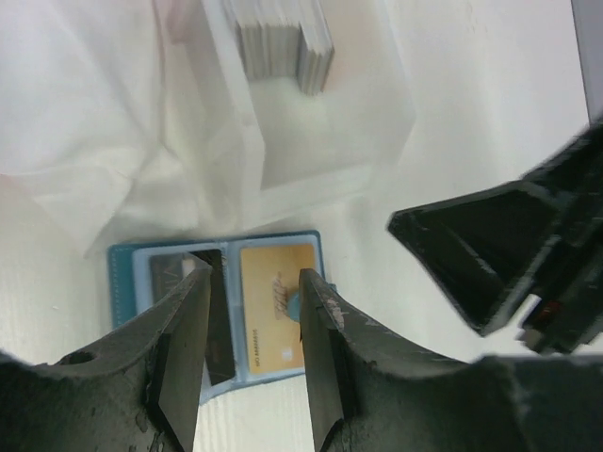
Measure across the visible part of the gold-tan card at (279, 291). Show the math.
Physical size ≈ 8.6 cm
Endpoints: (277, 246), (285, 370)
Apparent size = √((285 - 277)² + (370 - 246)²) = 124 px
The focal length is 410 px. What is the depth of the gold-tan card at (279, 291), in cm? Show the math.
Distance from the camera = focal length · physical size / apparent size = 410 · 8.6 / 124 = 28.4 cm
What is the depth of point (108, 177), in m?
0.238
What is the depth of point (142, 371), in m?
0.065
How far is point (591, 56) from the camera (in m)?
0.477
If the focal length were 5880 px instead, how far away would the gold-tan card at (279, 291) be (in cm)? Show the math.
Distance from the camera = focal length · physical size / apparent size = 5880 · 8.6 / 124 = 407.8 cm
